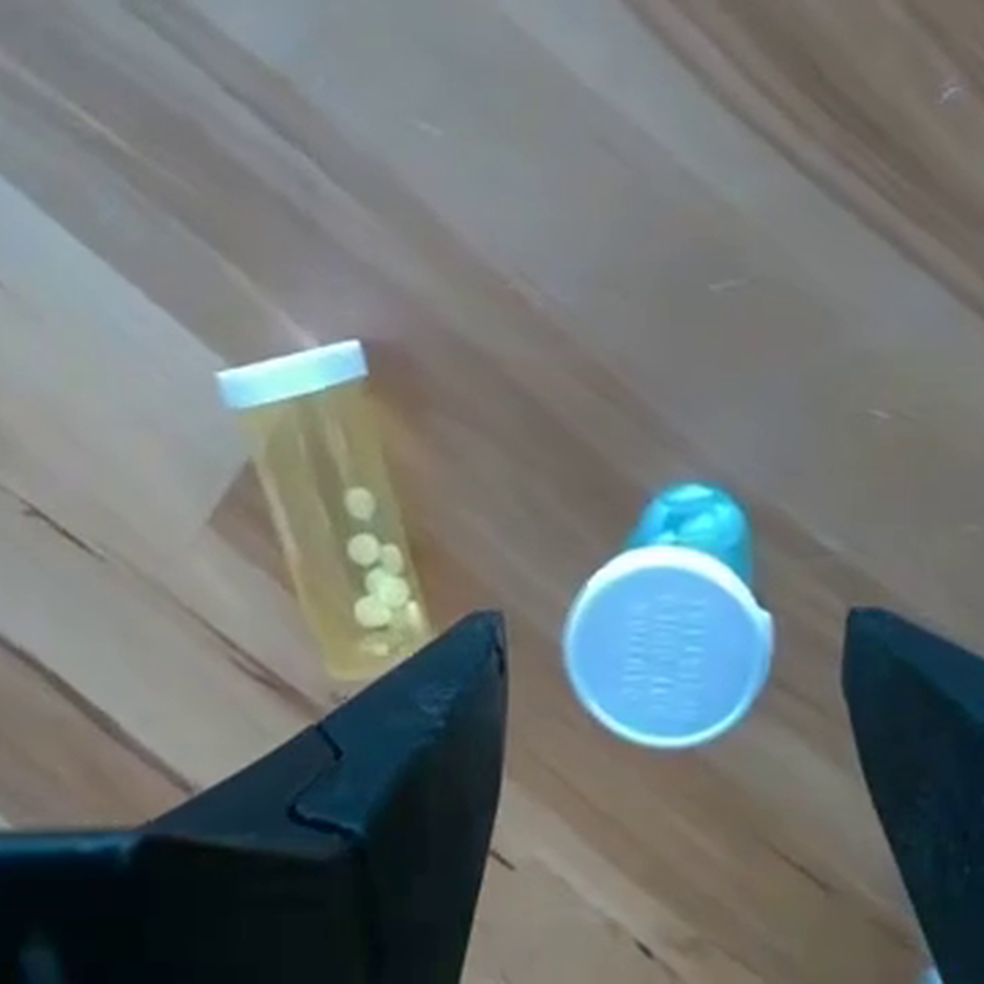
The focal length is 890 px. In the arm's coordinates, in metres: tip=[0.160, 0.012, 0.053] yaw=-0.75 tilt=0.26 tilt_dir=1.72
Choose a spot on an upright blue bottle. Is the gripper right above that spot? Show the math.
Upright blue bottle: at (668, 635)
Going straight down, the gripper lands at: (692, 644)
Error right in the picture ≈ -0.003 m
Error up in the picture ≈ 0.002 m
Picture right, in the arm's axes = (cos(yaw), sin(yaw)) = (cos(-0.75), sin(-0.75)) = (0.732, -0.682)
Picture up, in the arm's axes = (-sin(yaw), cos(yaw)) = (0.682, 0.732)
Move = error right * picture right + error up * picture up = -0.003 * (0.732, -0.682) + 0.002 * (0.682, 0.732) = (-0.001, 0.004) m
Goal = tip + move = (0.160, 0.012) + (-0.001, 0.004) = (0.159, 0.016) m
Distance to move = sqrt((-0.001)^2 + 0.004^2) = 0.004 m
Lined up (within 0.02 m)? 0.004 < 0.02, so yes
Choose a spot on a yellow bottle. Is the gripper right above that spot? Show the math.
Yellow bottle: at (329, 520)
Going straight down, the gripper lands at: (692, 644)
Error right in the picture ≈ -0.083 m
Error up in the picture ≈ -0.002 m
Picture right, in the arm's axes = (cos(yaw), sin(yaw)) = (cos(-0.75), sin(-0.75)) = (0.732, -0.682)
Picture up, in the arm's axes = (-sin(yaw), cos(yaw)) = (0.682, 0.732)
Move = error right * picture right + error up * picture up = -0.083 * (0.732, -0.682) + (-0.002) * (0.682, 0.732) = (-0.062, 0.055) m
Goal = tip + move = (0.160, 0.012) + (-0.062, 0.055) = (0.098, 0.067) m
Distance to move = sqrt((-0.062)^2 + 0.055^2) = 0.083 m
Lined up (within 0.02 m)? 0.083 >= 0.02, so no
